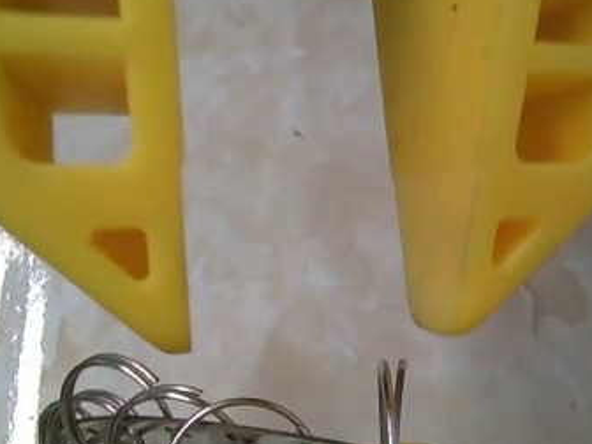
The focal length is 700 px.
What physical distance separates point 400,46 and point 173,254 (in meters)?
0.04

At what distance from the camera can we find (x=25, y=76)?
67 millimetres

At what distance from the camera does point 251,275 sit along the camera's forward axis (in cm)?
27.8

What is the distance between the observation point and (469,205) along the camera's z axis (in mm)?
74

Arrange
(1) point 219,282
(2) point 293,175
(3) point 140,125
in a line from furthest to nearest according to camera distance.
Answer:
(2) point 293,175, (1) point 219,282, (3) point 140,125

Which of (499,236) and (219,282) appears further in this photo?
(219,282)

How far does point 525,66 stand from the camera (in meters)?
0.07

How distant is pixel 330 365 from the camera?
262 mm

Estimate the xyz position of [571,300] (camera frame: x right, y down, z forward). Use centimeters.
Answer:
(11.4, 3.2, 27.4)

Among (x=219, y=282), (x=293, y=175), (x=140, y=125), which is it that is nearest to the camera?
(x=140, y=125)

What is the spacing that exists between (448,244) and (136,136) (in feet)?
0.12

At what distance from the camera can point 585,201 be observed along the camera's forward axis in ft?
0.25

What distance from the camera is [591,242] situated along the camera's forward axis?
28.6 cm

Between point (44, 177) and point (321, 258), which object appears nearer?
point (44, 177)

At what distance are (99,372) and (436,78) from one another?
0.21 metres

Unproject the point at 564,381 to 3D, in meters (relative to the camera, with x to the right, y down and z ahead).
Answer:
(0.105, 0.062, 0.260)

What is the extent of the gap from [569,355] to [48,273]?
0.673ft

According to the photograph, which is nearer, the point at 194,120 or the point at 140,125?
the point at 140,125

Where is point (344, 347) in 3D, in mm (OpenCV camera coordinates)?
(19, 48, 266)

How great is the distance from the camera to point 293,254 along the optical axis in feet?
0.93

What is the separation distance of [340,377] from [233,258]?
6.4cm

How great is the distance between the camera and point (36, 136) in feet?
0.23

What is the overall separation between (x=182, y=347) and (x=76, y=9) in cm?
3.7
